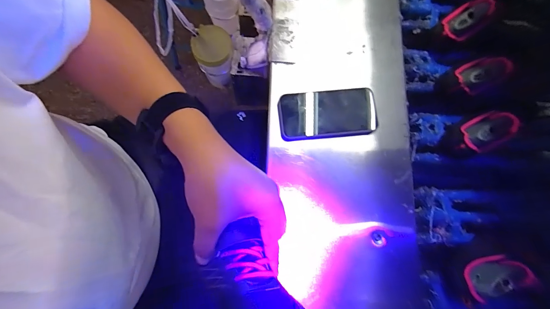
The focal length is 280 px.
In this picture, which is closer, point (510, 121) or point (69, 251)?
point (69, 251)

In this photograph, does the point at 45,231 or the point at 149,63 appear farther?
the point at 149,63

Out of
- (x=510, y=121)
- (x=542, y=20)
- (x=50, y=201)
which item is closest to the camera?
(x=50, y=201)

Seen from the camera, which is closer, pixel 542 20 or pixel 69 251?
pixel 69 251

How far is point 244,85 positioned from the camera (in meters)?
0.589

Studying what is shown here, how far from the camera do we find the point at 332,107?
1.550ft

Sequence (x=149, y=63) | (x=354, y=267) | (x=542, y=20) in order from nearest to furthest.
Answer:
(x=149, y=63) < (x=542, y=20) < (x=354, y=267)

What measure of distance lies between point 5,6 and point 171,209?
35.3 cm

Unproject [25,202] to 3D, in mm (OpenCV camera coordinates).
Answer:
(-185, 36, 208)

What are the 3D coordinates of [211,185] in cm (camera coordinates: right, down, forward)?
(-6.0, 2.9, 26.5)

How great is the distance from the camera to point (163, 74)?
310mm

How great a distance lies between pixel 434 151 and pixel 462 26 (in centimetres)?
22.9

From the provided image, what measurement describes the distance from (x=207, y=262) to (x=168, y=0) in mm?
455

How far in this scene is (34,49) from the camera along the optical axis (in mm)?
236

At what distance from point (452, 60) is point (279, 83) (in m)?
0.366

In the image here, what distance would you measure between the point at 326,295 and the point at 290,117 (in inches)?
31.45

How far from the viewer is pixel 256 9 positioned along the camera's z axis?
462 mm

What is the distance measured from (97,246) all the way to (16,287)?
81mm

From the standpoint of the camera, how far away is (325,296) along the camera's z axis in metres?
1.008

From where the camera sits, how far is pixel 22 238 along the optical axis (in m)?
0.204

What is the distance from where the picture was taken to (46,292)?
0.735 feet

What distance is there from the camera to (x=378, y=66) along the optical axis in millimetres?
515

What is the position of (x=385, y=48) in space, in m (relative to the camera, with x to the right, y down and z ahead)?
(0.206, -0.197, 0.523)
